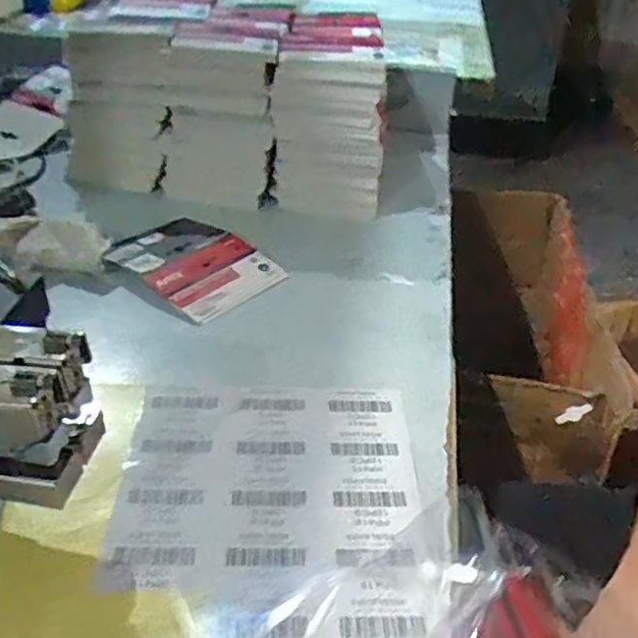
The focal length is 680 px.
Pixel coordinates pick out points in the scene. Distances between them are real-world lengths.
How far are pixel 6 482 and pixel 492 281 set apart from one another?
858 mm

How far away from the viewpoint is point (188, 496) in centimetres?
40.3

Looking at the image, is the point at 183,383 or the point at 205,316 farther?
the point at 205,316

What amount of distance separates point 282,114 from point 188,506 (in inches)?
16.13

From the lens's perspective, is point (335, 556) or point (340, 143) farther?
point (340, 143)

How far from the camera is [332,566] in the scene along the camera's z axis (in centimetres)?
36.8

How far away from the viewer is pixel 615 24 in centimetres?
93.3

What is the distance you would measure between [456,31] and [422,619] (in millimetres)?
1008

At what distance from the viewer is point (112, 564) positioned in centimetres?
36.2

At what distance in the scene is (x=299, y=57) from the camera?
2.134 feet

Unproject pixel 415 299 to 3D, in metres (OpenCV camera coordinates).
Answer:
(0.083, -0.016, 0.581)

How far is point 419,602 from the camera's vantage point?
13.78 inches

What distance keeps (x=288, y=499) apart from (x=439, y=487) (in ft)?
0.30

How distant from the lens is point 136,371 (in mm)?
482

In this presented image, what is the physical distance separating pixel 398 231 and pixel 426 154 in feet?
0.79

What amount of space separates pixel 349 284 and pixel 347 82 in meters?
0.21

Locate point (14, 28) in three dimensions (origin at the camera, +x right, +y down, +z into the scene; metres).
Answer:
(-0.472, -0.449, 1.048)

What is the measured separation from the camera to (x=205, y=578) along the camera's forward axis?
1.178 feet

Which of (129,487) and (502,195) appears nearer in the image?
(129,487)

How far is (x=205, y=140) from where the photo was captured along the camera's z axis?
2.331 feet

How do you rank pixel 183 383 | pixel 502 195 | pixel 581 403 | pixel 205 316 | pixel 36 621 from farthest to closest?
1. pixel 502 195
2. pixel 581 403
3. pixel 205 316
4. pixel 183 383
5. pixel 36 621

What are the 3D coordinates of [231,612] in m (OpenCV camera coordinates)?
(-0.044, 0.148, 0.343)

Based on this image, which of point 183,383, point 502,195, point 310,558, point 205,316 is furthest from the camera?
point 502,195
